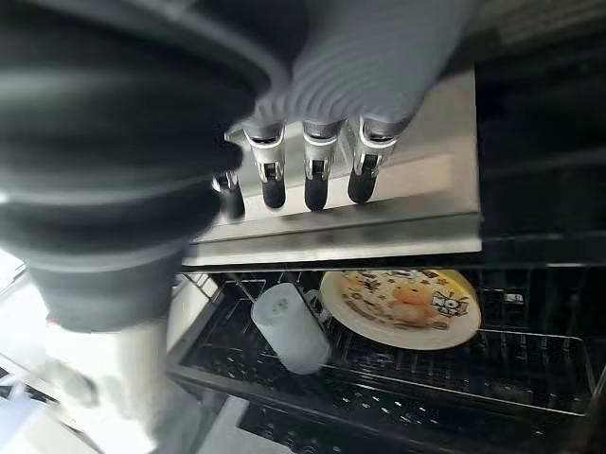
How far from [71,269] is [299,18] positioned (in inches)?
2.56

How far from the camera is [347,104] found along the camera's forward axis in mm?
77

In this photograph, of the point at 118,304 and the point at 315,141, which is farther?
the point at 315,141

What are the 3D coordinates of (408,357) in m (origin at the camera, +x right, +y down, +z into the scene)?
(0.157, 0.149, 0.392)

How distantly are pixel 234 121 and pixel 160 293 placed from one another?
48 mm

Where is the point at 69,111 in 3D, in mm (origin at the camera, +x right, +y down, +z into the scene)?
(-31, -19, 42)

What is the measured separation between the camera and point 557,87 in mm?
201

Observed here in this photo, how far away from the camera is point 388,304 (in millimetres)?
390

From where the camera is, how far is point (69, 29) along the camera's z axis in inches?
1.43

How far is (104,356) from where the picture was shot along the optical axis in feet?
0.31

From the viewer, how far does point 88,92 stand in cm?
4.1

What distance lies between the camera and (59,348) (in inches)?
3.68

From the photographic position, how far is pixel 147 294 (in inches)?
3.02

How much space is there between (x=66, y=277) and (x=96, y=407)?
39 millimetres

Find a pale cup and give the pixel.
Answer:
[289,327]

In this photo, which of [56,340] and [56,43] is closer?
[56,43]

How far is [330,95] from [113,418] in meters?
0.10

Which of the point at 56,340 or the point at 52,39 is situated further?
the point at 56,340
